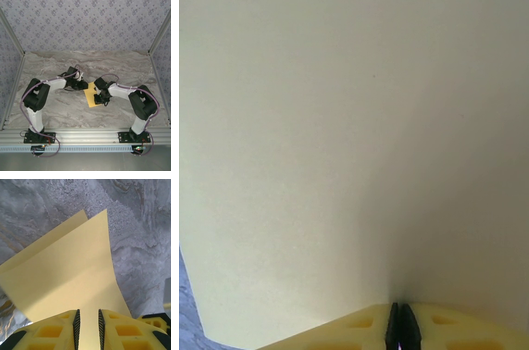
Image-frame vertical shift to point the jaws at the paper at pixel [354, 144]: up
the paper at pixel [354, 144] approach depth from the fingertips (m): 0.005
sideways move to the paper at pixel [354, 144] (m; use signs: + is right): -0.011
